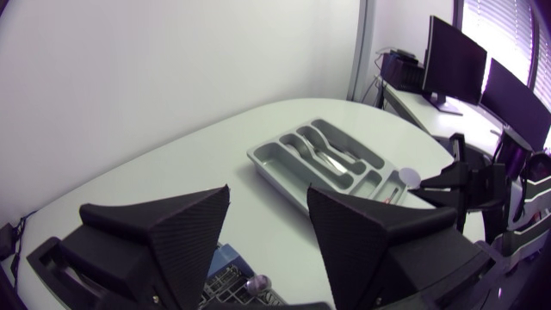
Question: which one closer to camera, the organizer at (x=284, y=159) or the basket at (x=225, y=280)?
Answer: basket

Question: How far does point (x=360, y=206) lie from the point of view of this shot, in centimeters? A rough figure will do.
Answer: 6

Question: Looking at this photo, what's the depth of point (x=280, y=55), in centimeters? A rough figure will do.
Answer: 75

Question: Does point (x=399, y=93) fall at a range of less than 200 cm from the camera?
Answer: Yes.

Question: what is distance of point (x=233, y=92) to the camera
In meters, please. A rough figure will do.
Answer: 0.70

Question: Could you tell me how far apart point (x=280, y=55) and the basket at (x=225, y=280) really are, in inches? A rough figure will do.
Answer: 30

